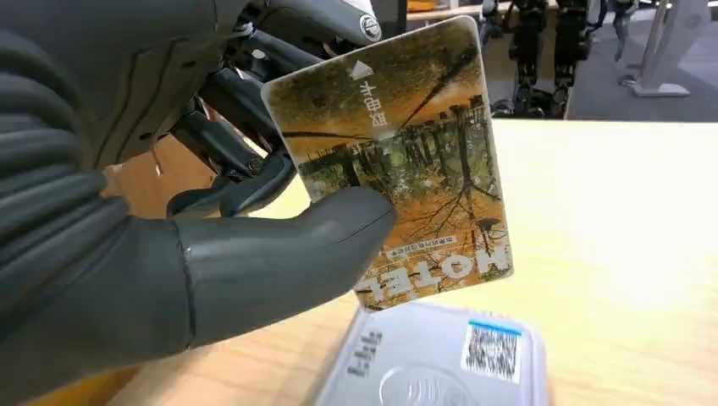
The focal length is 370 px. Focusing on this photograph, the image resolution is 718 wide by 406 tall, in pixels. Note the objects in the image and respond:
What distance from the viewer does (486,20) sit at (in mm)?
1977

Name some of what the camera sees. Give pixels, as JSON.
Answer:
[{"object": "hotel card", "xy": [398, 161]}, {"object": "sensor", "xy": [441, 359]}]
